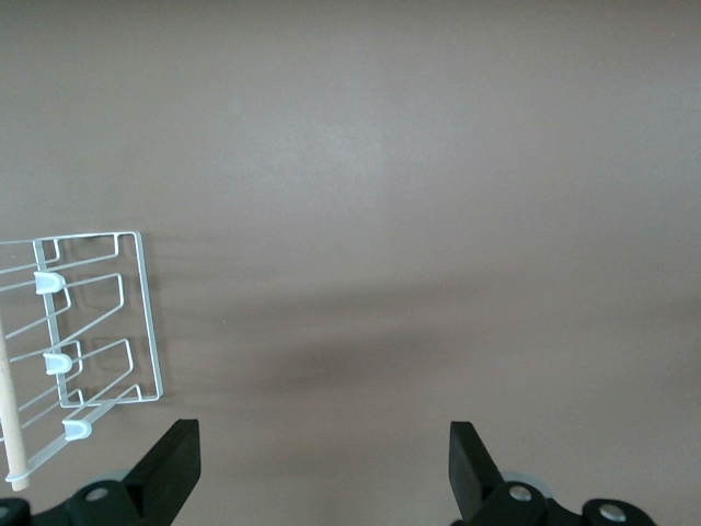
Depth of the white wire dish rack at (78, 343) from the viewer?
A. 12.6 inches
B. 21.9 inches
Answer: B.
